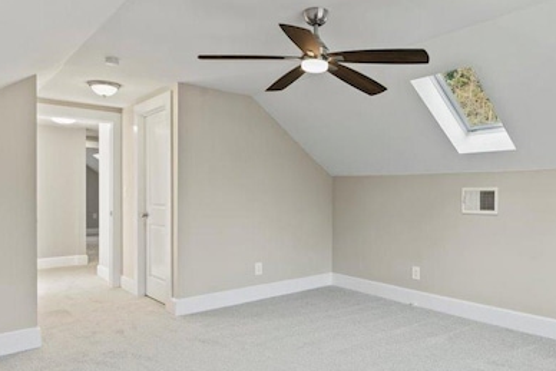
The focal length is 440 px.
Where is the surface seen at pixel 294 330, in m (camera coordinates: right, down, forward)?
(0.15, 1.25, 3.74)

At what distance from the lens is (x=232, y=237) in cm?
468

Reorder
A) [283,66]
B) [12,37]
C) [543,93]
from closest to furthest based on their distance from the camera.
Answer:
1. [12,37]
2. [543,93]
3. [283,66]

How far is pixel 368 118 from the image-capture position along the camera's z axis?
4171mm

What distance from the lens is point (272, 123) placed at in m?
5.04

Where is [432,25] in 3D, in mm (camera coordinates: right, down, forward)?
(996, -1028, 2755)

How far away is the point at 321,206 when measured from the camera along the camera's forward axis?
5478mm

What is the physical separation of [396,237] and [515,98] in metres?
2.07

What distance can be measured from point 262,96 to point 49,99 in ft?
7.50

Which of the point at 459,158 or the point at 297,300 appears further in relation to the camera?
the point at 297,300

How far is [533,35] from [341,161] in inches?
108

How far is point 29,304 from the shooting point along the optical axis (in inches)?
138

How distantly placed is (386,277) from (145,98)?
10.8 ft

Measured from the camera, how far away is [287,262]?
16.8ft

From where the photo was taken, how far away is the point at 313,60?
245 cm

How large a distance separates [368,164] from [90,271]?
14.5ft

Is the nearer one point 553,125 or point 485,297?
point 553,125

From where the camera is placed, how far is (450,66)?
3.18 metres

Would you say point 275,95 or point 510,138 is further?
point 275,95

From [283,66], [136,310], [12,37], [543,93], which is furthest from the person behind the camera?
[136,310]

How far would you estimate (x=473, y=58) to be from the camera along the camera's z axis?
2.98 m

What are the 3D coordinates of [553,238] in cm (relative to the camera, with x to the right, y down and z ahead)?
(227, 44, 339)

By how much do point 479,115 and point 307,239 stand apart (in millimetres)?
2476
